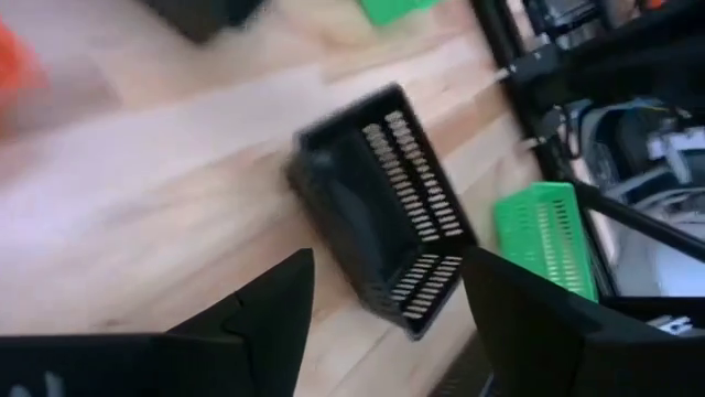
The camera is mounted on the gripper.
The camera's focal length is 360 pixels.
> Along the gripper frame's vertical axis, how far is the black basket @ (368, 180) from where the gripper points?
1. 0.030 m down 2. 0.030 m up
1
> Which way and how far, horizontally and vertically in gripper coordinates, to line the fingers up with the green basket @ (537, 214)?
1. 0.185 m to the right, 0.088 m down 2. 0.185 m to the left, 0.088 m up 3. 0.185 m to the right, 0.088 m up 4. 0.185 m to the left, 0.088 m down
1
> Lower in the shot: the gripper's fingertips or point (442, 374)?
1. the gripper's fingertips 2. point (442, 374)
2
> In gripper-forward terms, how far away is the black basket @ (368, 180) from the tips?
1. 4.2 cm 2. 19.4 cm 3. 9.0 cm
2
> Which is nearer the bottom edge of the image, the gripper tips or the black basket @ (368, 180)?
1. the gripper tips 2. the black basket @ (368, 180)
1
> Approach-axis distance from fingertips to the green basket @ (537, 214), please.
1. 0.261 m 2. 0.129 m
1
